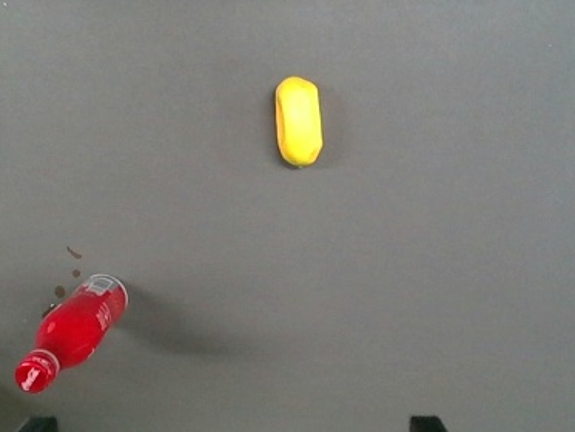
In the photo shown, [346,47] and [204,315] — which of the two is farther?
[204,315]

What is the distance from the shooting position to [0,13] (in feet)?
1.848

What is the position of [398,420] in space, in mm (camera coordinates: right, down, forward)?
(123, 227, 661)

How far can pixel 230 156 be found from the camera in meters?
0.597

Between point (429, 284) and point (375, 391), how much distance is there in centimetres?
13.3

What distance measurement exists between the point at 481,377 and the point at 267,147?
0.342 m

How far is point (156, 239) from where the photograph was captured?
61.3 centimetres

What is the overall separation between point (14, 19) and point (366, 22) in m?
0.340

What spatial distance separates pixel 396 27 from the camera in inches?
22.72

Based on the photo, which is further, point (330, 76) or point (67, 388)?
point (67, 388)

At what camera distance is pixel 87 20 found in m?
0.567

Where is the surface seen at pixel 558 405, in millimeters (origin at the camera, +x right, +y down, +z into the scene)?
(300, 209, 662)

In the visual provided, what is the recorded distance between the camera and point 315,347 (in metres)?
0.641

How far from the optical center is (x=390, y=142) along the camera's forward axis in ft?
1.965

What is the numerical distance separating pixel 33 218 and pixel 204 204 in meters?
0.179

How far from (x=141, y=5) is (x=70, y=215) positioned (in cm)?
22.2

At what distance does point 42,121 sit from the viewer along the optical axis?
0.585m

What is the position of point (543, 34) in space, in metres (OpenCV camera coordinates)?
(0.247, -0.175, 0.582)

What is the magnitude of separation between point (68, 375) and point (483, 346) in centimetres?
45.3

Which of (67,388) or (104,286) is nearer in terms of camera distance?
(104,286)

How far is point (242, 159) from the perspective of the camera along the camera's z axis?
598 mm
